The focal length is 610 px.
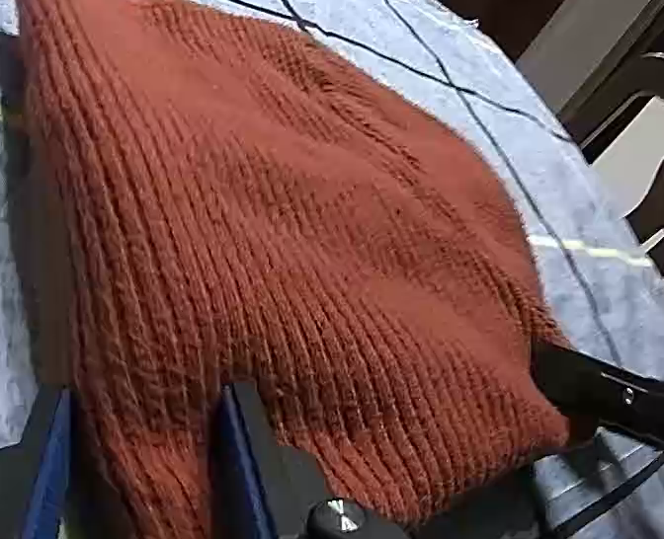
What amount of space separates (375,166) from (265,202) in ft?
0.21

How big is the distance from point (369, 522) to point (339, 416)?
45 mm

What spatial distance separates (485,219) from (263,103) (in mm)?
96

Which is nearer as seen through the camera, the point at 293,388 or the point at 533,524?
the point at 293,388

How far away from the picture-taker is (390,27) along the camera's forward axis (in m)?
0.47

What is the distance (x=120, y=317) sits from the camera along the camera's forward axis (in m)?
0.11

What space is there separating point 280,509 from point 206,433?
3.3cm

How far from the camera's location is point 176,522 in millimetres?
100

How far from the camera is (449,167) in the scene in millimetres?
239

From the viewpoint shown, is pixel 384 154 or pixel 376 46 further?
pixel 376 46

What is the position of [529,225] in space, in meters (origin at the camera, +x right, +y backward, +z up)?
(0.128, -0.377, 0.026)

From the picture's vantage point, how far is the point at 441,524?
17.4 centimetres

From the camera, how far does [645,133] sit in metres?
1.49

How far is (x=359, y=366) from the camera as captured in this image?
0.14 m

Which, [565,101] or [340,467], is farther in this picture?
[565,101]

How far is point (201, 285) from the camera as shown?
0.12 meters

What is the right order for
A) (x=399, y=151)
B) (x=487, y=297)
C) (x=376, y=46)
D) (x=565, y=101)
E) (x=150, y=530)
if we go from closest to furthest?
1. (x=150, y=530)
2. (x=487, y=297)
3. (x=399, y=151)
4. (x=376, y=46)
5. (x=565, y=101)

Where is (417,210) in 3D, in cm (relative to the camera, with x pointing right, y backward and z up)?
(2.8, -19.4, 1.8)

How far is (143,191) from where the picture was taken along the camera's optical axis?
12.7 cm

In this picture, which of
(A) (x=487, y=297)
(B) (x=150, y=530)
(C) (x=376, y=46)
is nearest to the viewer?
(B) (x=150, y=530)

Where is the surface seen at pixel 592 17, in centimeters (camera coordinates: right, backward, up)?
(141.8, -272.9, 120.7)

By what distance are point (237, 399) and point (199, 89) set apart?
0.341ft

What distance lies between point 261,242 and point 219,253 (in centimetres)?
1.3
